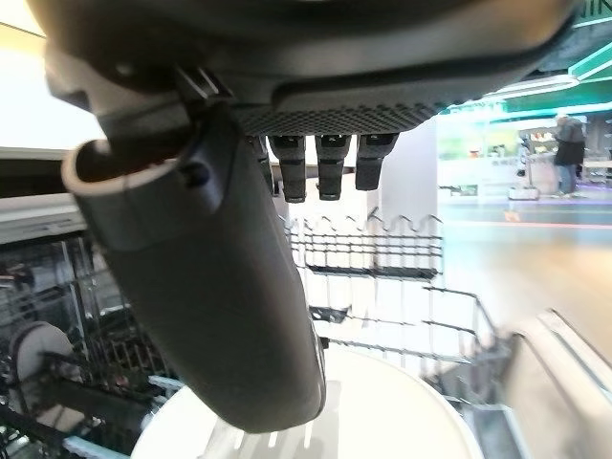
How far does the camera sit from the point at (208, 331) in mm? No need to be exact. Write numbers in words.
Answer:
Sixty-three millimetres
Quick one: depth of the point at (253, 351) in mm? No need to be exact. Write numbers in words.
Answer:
Seventy millimetres
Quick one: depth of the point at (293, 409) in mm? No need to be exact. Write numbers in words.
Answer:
Ninety-one millimetres
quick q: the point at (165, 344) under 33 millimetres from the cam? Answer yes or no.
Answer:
No
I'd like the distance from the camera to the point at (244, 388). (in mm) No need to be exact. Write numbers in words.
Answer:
Seventy-seven millimetres
